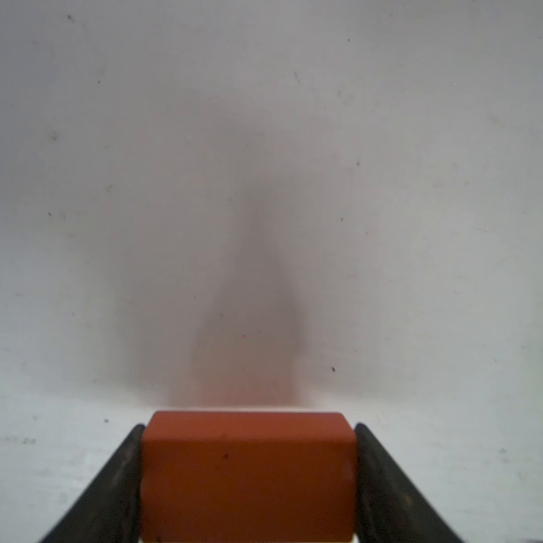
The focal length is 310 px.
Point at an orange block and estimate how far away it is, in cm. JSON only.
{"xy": [241, 476], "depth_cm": 8.2}
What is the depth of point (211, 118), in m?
0.121
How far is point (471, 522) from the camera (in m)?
0.126
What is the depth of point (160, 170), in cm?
12.0
